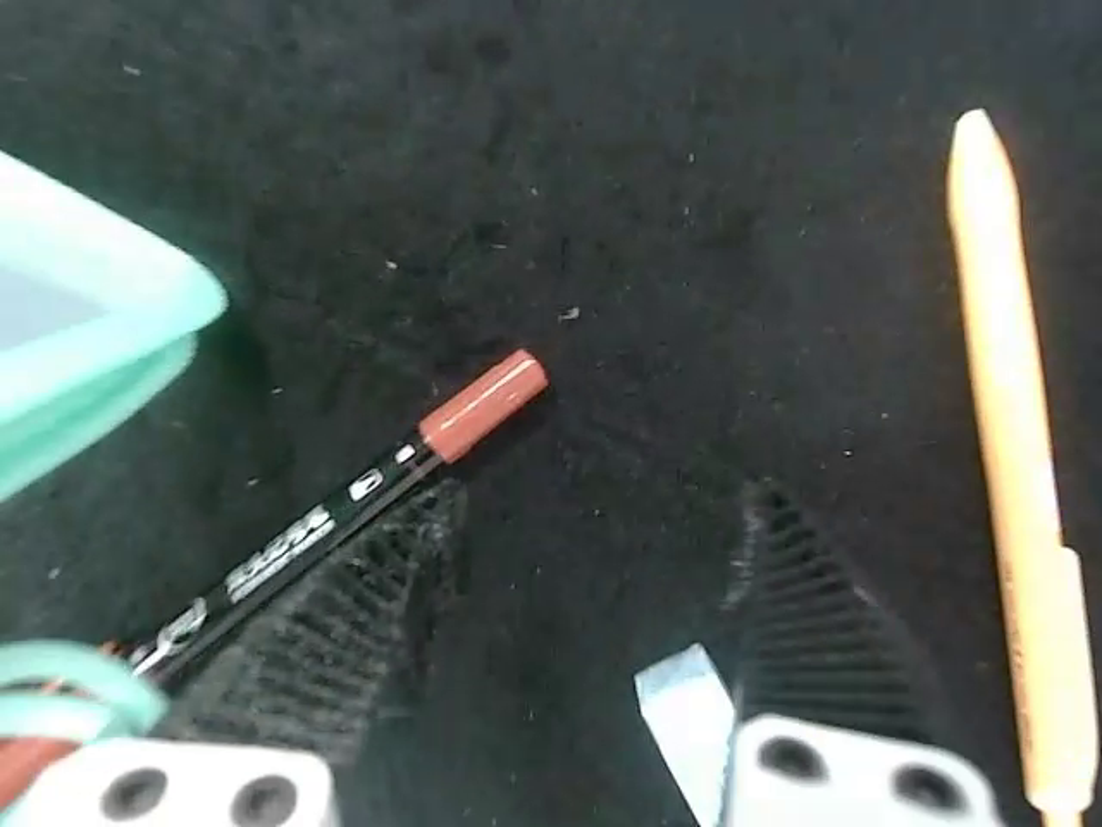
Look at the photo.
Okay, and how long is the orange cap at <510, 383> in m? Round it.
0.03
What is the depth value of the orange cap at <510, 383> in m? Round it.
0.15
